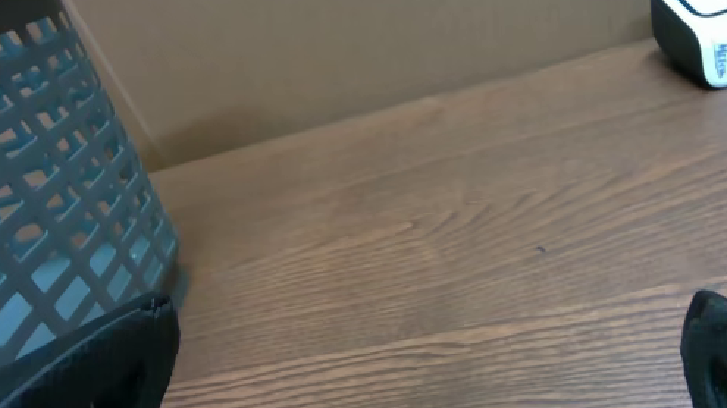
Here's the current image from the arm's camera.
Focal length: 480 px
Q1. Please find the distance between the grey gridded plastic basket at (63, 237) and the gripper's fingertips. Report lengths in mm.
A1. Approx. 281 mm.

